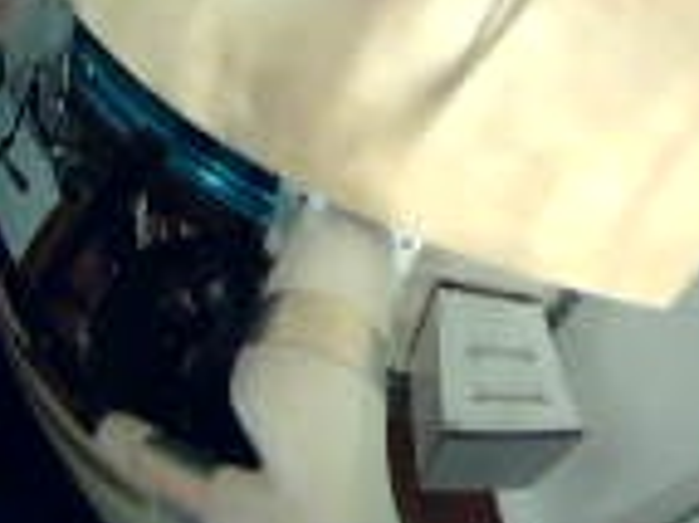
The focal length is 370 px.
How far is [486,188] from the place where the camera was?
27.5cm

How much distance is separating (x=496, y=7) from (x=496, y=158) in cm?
11.2

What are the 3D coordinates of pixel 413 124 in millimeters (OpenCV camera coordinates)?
(39, -92, 257)

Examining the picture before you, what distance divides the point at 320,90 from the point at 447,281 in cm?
112.9

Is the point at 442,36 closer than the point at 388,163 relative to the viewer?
Yes

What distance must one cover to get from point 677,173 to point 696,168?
0.071 feet

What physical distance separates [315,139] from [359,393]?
0.549ft

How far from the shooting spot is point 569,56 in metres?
0.190

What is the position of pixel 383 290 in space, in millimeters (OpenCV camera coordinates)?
(25, 21, 309)

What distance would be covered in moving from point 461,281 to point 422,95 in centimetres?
112.7

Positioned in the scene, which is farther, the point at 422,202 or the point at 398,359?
the point at 398,359

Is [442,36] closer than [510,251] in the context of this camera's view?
Yes

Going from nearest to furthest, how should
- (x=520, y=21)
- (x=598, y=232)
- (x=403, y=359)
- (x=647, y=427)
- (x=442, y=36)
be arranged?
(x=520, y=21), (x=442, y=36), (x=598, y=232), (x=647, y=427), (x=403, y=359)

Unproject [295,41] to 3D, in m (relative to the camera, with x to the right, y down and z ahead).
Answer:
(-0.049, -0.134, 0.245)

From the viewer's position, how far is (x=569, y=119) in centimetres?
22.0

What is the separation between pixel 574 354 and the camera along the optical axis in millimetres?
1121

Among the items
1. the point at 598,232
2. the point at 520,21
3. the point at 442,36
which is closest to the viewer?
the point at 520,21

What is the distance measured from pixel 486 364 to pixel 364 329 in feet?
3.178

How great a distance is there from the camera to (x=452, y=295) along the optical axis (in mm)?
1296

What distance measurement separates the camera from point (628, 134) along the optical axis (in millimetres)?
213

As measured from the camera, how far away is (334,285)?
0.283 metres

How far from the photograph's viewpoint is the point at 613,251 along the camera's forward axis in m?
0.292

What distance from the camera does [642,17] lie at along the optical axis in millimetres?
152
